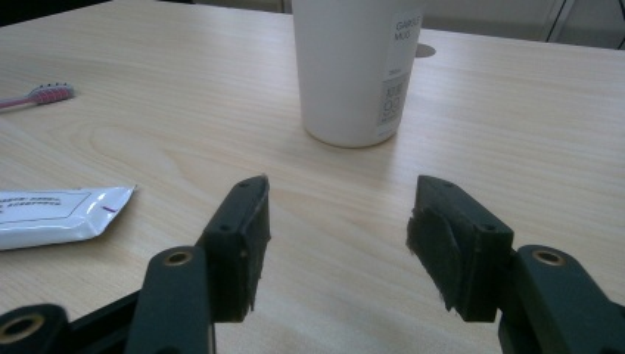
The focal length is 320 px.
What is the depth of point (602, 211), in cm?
16.5
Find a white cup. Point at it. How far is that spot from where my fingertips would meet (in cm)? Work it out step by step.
Where the fingertips would meet: at (337, 195), depth: about 11.2 cm
White cup: at (357, 70), depth: about 17.3 cm
Forward = object depth - fingertip depth = 17.3 - 11.2 = 6.1 cm
Right of the fingertips: about 1.6 cm
Down from the fingertips: about -6.4 cm
Straight-line distance = sqrt(forward^2 + right^2 + down^2) = sqrt(6.1^2 + 1.6^2 + (-6.4)^2) = 9.0 cm
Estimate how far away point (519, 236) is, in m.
0.15
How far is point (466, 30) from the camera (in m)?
1.27
